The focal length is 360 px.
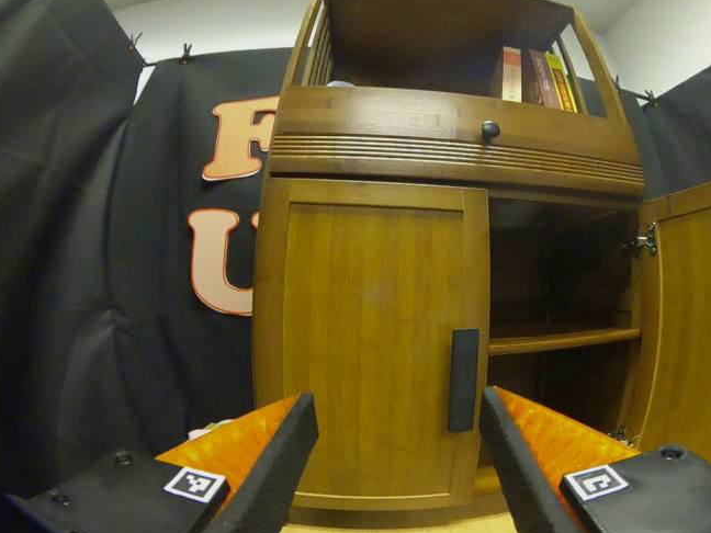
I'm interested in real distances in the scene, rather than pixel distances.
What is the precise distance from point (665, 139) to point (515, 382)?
3.966ft

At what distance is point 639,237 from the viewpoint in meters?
0.390

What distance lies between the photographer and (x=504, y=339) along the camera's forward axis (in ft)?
1.570

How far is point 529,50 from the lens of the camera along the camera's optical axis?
1.908 ft

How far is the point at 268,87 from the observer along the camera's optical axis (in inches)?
37.79

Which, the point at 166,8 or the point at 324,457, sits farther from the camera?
the point at 166,8

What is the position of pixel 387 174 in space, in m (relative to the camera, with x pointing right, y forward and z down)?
(0.038, 0.409, -0.126)

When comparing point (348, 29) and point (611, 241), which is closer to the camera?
point (611, 241)

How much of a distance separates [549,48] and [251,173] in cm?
89.7

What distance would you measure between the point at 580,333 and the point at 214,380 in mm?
956

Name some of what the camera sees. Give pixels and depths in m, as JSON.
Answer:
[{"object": "shelf", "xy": [562, 339], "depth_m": 0.426}, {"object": "black handle", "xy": [463, 380], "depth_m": 0.365}, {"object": "wooden shoe cabinet", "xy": [452, 144], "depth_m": 0.415}]

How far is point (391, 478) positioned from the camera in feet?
1.261

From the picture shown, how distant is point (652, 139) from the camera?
93.0cm

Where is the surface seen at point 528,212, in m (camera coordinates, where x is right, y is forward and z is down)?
(0.264, 0.485, -0.092)

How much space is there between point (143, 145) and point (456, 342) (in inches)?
42.30

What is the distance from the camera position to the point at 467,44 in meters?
0.696

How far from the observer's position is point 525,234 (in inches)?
29.22

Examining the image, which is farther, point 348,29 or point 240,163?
point 240,163
